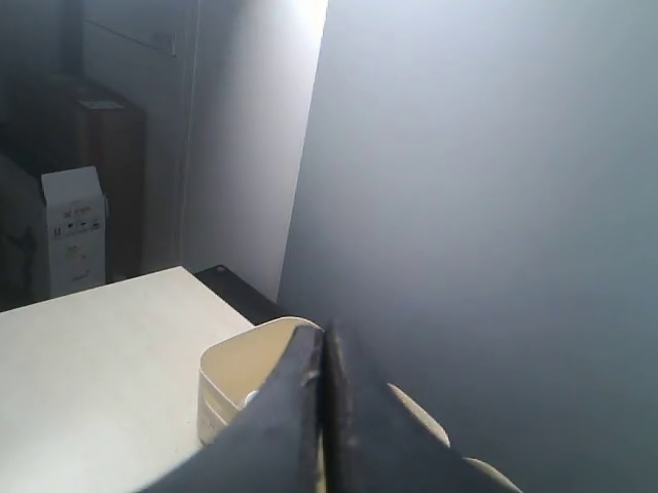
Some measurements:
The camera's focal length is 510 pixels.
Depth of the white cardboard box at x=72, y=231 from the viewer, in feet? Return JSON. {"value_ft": 6.4}
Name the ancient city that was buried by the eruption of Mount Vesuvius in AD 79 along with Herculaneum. Pompeii
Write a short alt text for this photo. Gripper view of beige bins beside a pale tabletop
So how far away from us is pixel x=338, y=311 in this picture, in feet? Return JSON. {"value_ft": 4.6}
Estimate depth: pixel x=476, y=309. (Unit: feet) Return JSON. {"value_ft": 3.7}
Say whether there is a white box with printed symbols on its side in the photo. Yes, on the left
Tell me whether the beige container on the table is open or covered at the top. The beige container is open at the top.
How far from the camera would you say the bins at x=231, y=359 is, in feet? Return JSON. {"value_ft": 2.9}
